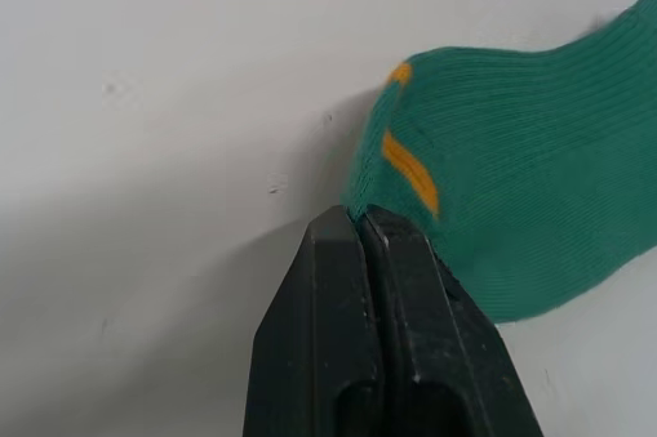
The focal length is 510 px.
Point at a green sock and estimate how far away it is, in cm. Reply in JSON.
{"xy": [545, 166], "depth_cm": 14.3}
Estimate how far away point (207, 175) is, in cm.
12.3
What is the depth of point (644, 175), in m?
0.163
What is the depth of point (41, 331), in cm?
9.7
